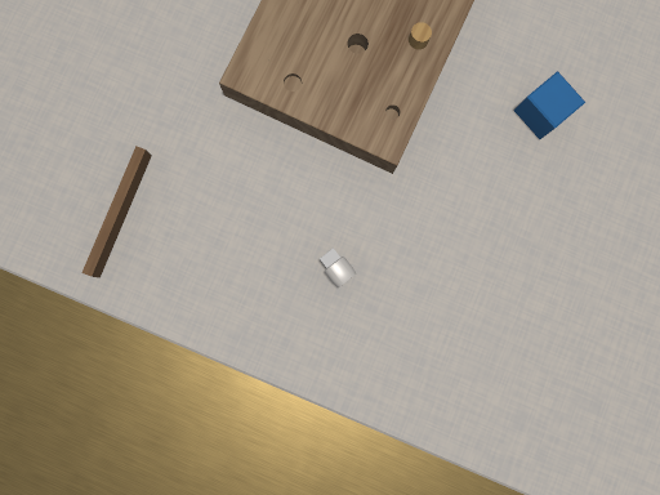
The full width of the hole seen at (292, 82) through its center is 1.5 cm.
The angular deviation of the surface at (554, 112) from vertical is 89 deg.
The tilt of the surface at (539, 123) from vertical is 0 deg.
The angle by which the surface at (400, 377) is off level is 0 deg.
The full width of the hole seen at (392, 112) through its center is 1.2 cm.
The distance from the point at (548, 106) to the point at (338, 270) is 20.6 cm.
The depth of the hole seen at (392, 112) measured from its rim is 0.9 cm.
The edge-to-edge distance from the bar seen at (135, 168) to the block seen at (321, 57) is 7.6 cm.
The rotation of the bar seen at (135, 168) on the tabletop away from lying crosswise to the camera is 69 deg.
